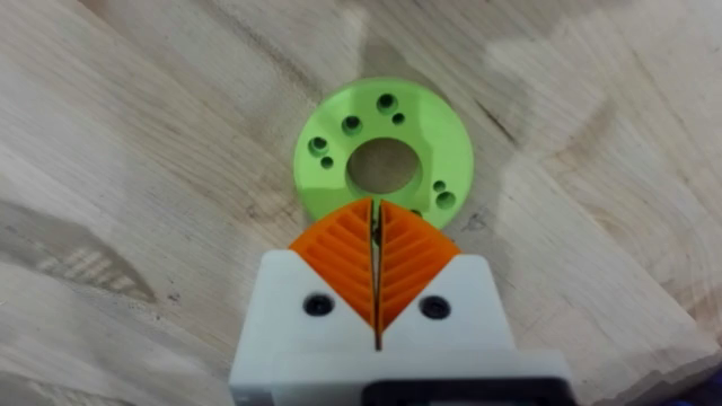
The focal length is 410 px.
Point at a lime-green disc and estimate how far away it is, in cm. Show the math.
Pixel: (381, 107)
Edges: (298, 144), (473, 157)
Size in pixels = √((473 − 298)² + (157 − 144)²) = 175 px
Actual size ≈ 8.5 cm
Depth = focal length × actual size ÷ size in pixels = 410 × 8.5 ÷ 175 = 19.9 cm
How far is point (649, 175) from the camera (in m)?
0.222
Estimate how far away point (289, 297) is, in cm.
12.3
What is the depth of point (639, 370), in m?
0.283
